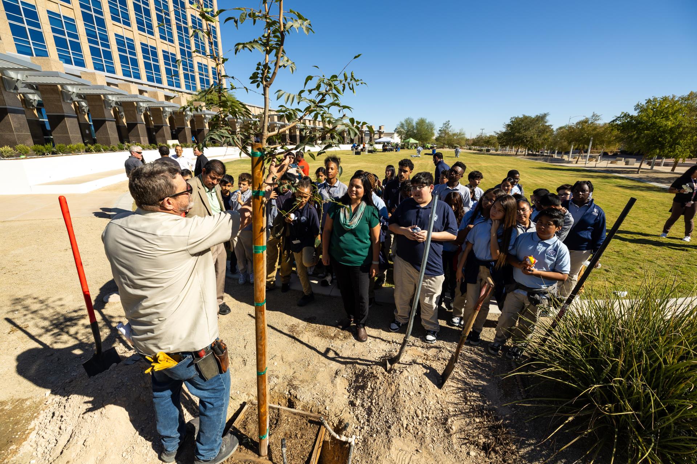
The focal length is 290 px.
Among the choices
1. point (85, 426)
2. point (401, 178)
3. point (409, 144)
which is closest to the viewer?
point (85, 426)

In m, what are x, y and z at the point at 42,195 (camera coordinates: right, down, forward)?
(-11.90, -1.41, 11.15)

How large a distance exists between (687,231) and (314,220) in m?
10.4

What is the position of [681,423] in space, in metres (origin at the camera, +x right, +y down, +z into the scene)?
(2.44, 1.40, 2.10)

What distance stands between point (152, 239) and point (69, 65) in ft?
124

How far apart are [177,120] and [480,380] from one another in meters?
37.7

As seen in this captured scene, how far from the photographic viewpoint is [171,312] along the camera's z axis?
190cm

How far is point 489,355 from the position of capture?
3.46m

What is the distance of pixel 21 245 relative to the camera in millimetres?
6355

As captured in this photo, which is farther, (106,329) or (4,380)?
(106,329)

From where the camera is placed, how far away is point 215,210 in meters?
4.14

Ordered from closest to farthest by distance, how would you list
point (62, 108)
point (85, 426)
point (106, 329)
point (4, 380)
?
point (85, 426) < point (4, 380) < point (106, 329) < point (62, 108)

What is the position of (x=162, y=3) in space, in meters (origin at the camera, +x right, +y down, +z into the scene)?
(-23.59, -29.13, 36.41)

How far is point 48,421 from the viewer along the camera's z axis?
2.61 m

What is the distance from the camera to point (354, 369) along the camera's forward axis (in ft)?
10.9

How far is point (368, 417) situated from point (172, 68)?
4938cm

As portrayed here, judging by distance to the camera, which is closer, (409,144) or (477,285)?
(477,285)

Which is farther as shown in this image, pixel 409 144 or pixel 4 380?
pixel 409 144

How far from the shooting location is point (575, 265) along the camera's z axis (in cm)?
441

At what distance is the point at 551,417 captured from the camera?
2588 millimetres

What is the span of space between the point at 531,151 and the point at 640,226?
77.3 meters

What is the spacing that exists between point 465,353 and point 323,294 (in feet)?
7.84

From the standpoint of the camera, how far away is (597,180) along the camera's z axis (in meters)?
21.6
